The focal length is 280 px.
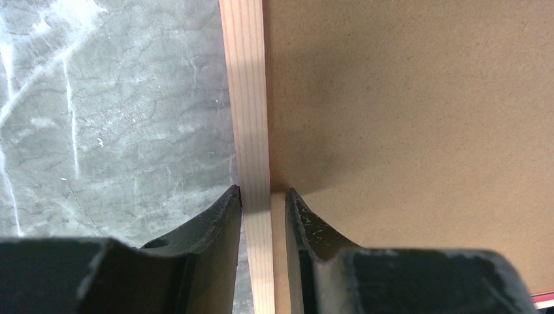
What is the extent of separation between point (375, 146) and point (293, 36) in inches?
2.80

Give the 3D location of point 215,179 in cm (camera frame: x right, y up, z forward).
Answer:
(-3.3, -1.1, 15.2)

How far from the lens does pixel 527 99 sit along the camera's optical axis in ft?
0.48

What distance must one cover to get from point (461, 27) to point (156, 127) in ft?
0.47

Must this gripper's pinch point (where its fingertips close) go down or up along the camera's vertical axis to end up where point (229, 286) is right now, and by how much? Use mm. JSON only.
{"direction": "down", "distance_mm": 30}

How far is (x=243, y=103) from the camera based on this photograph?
12.3 centimetres

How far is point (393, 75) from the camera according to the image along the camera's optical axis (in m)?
0.13

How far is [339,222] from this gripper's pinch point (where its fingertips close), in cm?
5.5

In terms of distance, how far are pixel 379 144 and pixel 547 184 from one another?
13.2 centimetres

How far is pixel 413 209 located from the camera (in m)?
0.18

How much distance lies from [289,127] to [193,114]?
0.05 m

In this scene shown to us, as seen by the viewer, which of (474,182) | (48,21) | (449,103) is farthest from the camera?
(474,182)

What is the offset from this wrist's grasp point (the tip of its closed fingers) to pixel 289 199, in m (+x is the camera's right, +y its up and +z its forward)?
(0.012, 0.000, -0.028)

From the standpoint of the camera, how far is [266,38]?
0.379 feet

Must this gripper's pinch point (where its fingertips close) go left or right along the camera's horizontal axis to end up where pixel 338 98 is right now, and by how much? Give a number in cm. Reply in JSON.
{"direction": "right", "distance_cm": 3.5}

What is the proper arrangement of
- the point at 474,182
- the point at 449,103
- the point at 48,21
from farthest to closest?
1. the point at 474,182
2. the point at 449,103
3. the point at 48,21

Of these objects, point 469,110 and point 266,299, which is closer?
point 469,110

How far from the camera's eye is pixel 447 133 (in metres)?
0.15

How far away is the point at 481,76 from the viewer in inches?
5.37

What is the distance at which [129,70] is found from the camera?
0.379ft

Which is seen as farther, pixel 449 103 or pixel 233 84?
pixel 449 103

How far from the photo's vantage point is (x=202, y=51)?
116 mm

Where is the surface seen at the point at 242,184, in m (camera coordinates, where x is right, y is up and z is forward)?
(-0.017, -0.013, 0.145)

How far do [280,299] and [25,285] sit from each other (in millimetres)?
196

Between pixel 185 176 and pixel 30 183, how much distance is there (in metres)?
0.07

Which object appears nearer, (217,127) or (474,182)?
(217,127)

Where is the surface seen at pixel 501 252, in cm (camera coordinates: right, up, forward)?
(17.6, -7.3, 21.8)
